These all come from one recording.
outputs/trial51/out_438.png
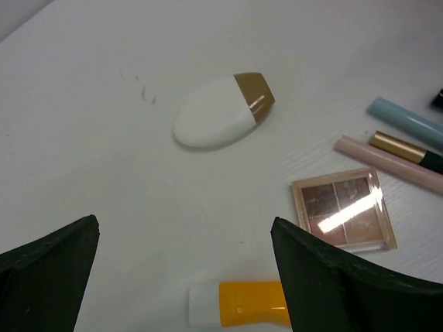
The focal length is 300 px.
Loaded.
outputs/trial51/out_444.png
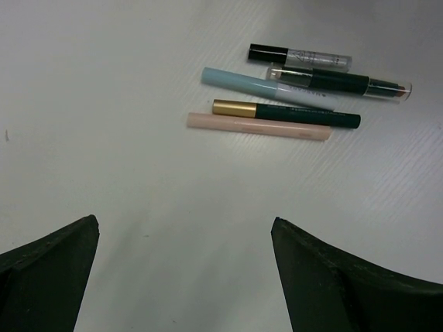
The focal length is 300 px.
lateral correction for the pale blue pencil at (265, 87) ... right
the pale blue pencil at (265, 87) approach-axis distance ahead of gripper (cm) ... 16
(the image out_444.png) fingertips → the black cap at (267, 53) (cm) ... 19
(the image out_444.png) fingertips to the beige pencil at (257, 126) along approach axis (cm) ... 14
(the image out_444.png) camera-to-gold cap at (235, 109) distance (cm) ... 28
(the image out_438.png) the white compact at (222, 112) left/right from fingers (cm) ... right 3
